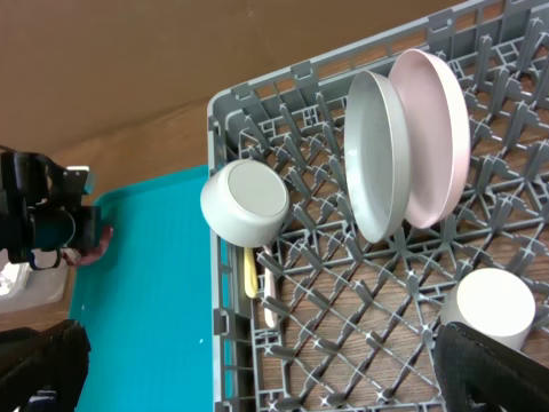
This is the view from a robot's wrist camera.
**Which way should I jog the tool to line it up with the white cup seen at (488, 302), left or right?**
My answer: right.

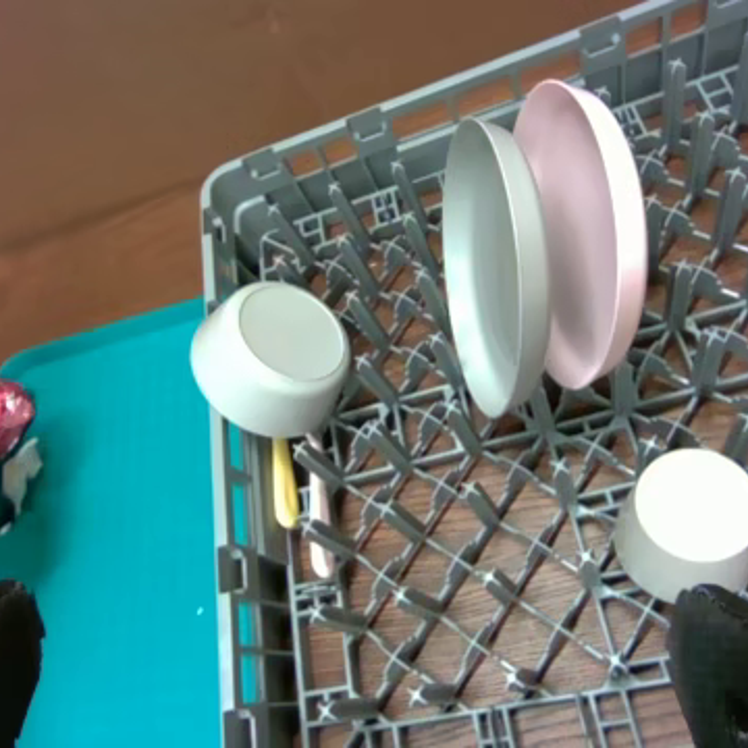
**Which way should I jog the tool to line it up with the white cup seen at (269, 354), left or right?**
My answer: left.

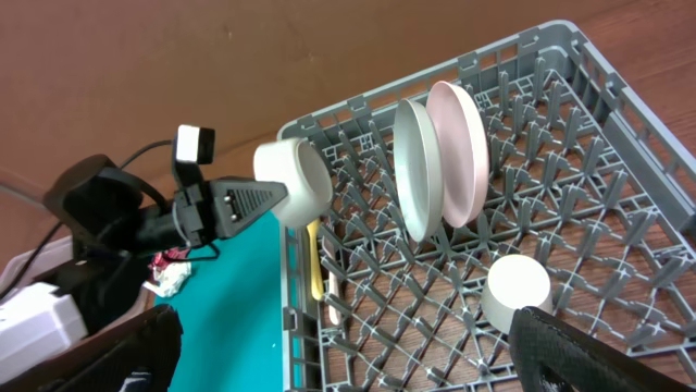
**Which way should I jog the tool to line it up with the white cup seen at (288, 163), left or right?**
My answer: left.

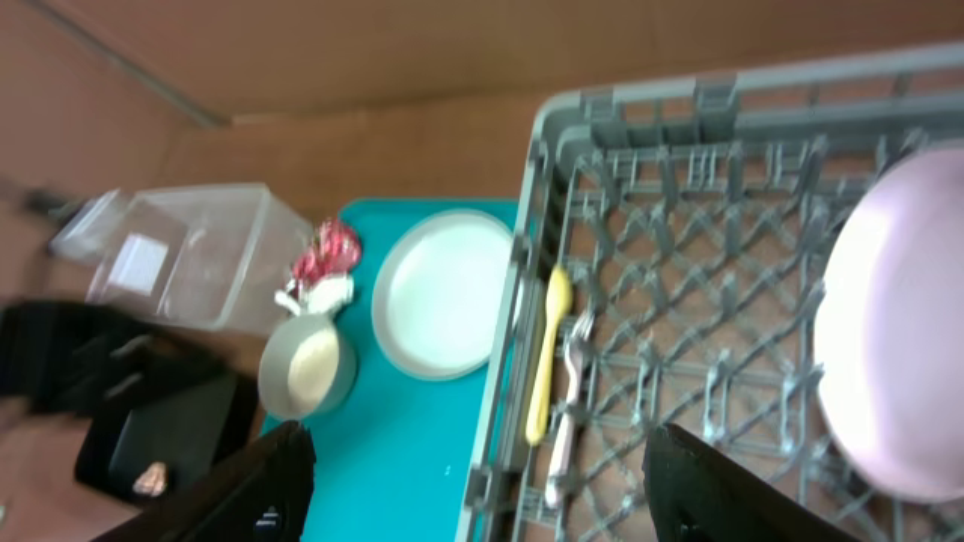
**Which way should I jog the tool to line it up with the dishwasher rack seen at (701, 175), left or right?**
My answer: right.

